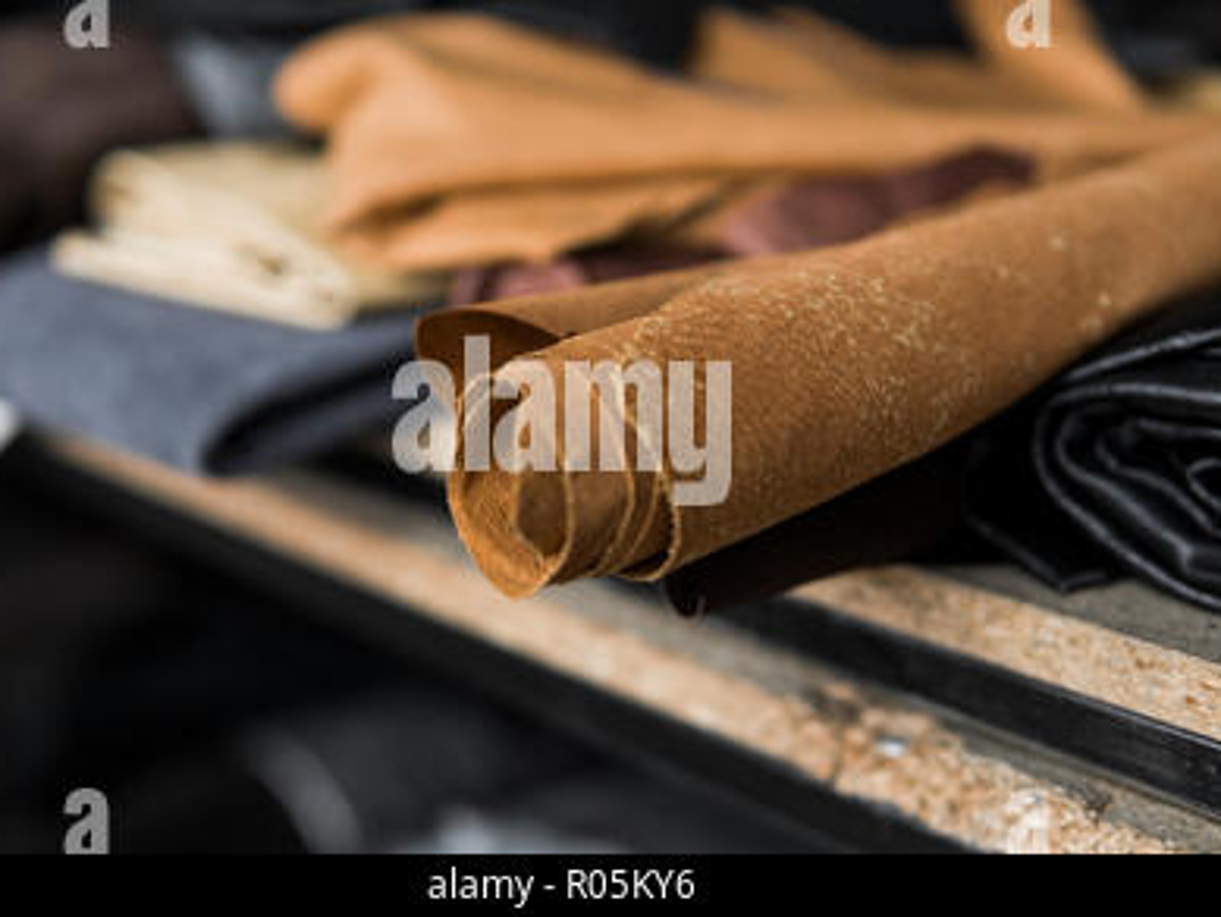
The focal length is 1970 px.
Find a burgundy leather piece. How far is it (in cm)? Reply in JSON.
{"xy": [764, 224], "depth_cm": 104.1}
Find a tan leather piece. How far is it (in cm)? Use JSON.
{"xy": [230, 237], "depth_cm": 113.9}
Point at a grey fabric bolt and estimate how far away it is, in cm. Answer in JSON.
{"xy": [161, 372], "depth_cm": 104.5}
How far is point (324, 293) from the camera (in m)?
1.078
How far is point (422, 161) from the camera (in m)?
1.070
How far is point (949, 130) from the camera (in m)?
1.112
